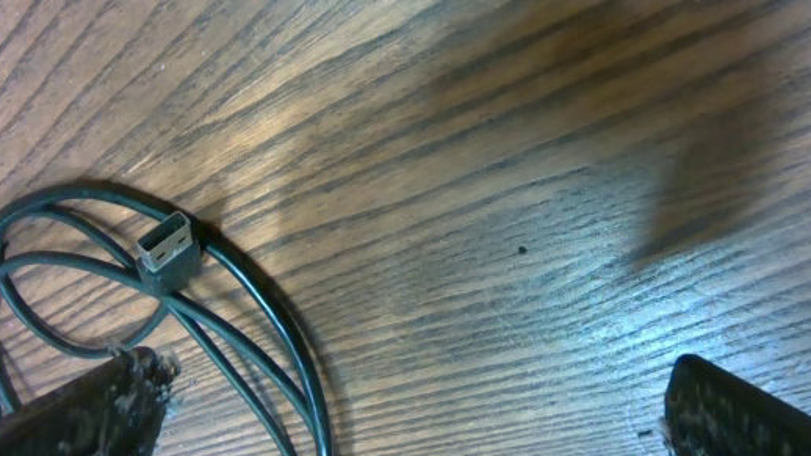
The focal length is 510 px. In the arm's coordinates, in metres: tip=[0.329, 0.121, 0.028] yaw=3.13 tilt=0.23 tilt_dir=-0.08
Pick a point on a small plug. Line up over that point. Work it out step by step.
Small plug: at (168, 264)
Spot straight below the gripper: (456, 274)
Error right in the image ≈ -0.072 m
Error up in the image ≈ 0.001 m
Image right, in the arm's axes = (cos(yaw), sin(yaw)) = (cos(3.13), sin(3.13)) = (-1.000, 0.012)
Image up, in the arm's axes = (-sin(yaw), cos(yaw)) = (-0.012, -1.000)
Move = error right × image right + error up × image up = -0.072 × (-1.000, 0.012) + 0.001 × (-0.012, -1.000) = (0.072, -0.002) m
Goal = tip + move = (0.329, 0.121) + (0.072, -0.002) = (0.401, 0.119) m
Distance to move = √(0.072² + (-0.002)²) = 0.072 m
Already lined up (within 0.02 m)? 0.072 ≥ 0.02, so no
